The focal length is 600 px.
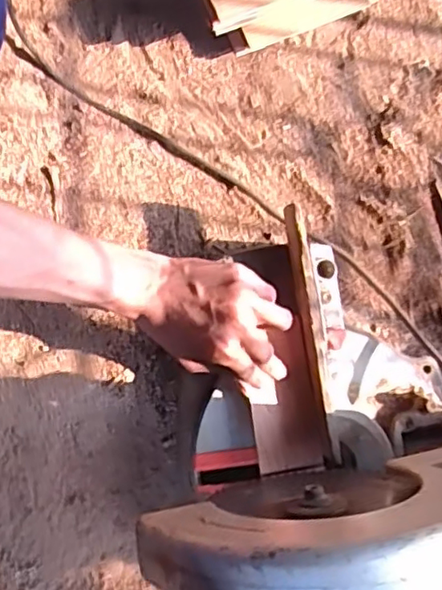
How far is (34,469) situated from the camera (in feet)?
1.817

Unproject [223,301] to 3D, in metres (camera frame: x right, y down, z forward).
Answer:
(0.001, 0.004, 0.452)

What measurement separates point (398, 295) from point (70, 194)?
336 mm

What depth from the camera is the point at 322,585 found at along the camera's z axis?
315mm

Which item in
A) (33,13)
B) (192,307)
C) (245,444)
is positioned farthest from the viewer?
(33,13)

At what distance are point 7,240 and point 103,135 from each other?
285mm

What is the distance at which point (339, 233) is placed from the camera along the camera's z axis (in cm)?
60.2

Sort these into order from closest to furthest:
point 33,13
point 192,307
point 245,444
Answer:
point 192,307 < point 245,444 < point 33,13

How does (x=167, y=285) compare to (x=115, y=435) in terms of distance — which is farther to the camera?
(x=115, y=435)

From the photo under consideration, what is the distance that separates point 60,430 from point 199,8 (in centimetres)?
44.0

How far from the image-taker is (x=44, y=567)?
552 mm

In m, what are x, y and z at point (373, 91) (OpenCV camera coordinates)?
(0.153, -0.206, 0.601)

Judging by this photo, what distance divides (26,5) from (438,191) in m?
0.465

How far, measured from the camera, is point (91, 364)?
565 millimetres

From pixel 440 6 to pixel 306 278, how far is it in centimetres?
34.5

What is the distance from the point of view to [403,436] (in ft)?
1.801

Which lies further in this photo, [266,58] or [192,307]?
[266,58]

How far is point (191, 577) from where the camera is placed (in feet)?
1.139

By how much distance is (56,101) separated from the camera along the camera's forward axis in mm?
583

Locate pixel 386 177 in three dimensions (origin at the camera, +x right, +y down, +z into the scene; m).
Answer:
(0.162, -0.118, 0.601)

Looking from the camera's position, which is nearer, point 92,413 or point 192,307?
point 192,307

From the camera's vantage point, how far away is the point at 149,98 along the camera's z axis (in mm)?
594

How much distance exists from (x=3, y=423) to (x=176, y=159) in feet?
0.981
